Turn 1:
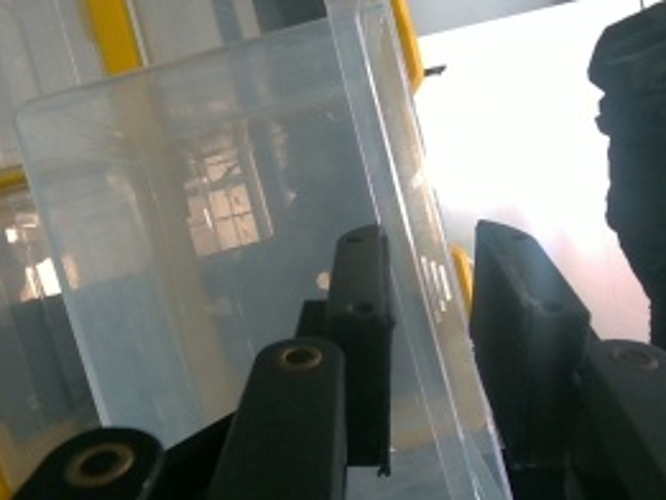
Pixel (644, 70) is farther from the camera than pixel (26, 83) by 115 cm.
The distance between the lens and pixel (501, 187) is 182 cm.
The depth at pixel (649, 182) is 143 cm.
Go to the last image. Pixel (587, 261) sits 181 cm from the camera.
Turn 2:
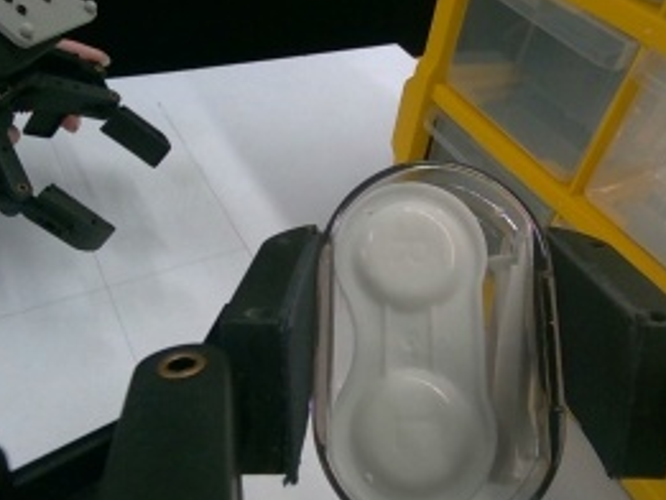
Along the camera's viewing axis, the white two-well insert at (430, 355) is 9 cm out.
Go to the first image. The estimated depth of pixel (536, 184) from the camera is 179 cm.
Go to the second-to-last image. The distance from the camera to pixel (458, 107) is 182 cm.
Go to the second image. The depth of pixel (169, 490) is 5 cm.
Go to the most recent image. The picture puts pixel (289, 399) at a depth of 7 cm.
